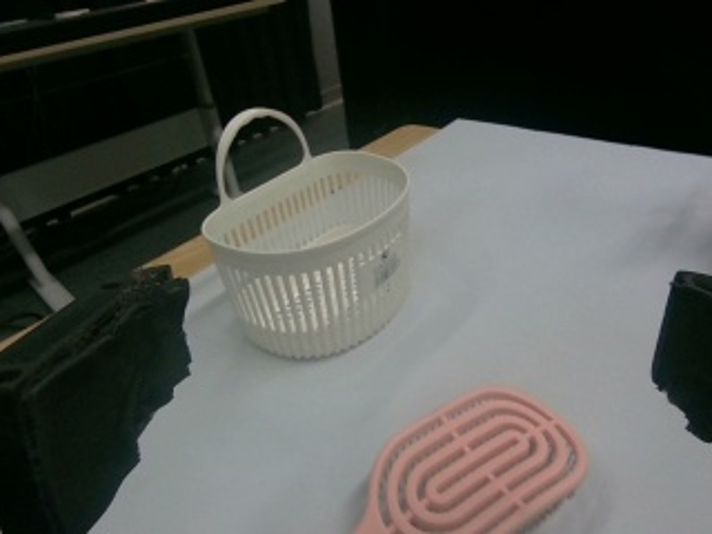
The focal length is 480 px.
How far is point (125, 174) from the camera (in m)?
1.723
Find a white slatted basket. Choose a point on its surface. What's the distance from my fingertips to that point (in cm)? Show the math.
Where the fingertips would meet: at (412, 299), depth ≈ 11.4 cm
White slatted basket: at (310, 261), depth ≈ 29.9 cm
Ahead = object depth - fingertip depth = 29.9 - 11.4 = 18.5 cm
Right of the fingertips ≈ -4.7 cm
Down from the fingertips ≈ -1.1 cm
Total distance = √(ahead² + right² + down²) = √(18.5² + (-4.7)² + (-1.1)²) = 19.1 cm
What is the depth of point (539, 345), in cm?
34.7
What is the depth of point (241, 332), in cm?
39.1
